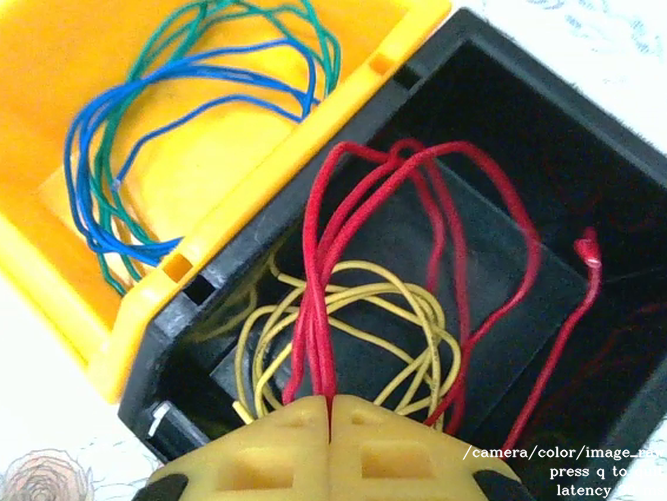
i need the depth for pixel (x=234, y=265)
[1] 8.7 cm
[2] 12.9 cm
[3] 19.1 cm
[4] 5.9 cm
2
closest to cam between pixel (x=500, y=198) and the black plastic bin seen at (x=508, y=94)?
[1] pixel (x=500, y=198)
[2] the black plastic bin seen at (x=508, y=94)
2
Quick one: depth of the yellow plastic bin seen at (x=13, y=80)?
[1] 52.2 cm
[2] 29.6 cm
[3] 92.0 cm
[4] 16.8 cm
4
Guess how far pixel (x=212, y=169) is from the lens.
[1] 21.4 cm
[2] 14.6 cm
1
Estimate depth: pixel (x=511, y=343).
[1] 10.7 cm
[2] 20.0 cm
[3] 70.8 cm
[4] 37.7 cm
2
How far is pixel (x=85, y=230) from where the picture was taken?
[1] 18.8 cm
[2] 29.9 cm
1
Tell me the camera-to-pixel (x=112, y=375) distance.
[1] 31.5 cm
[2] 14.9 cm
2
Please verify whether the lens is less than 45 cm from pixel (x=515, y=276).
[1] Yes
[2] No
1
